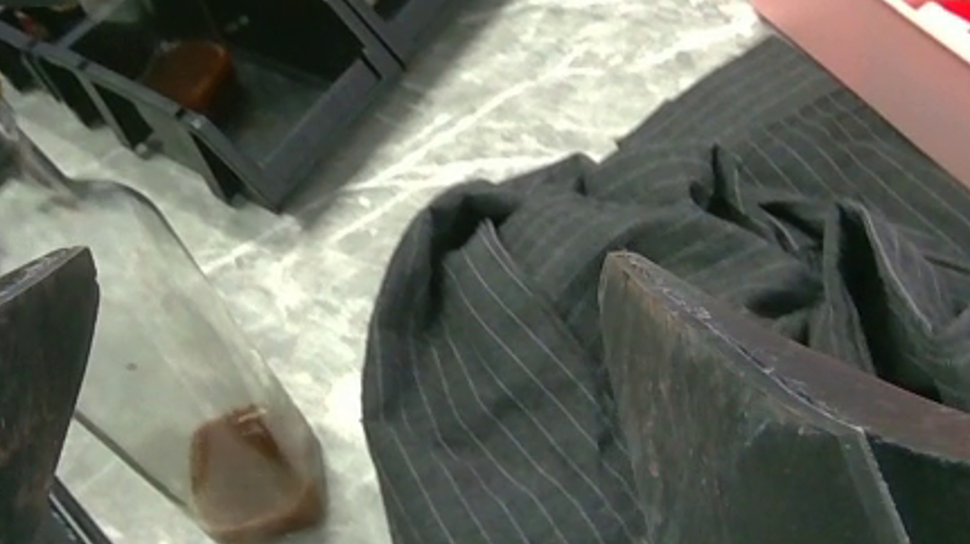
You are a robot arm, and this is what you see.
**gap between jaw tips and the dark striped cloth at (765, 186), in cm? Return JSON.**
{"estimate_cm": 35.3}

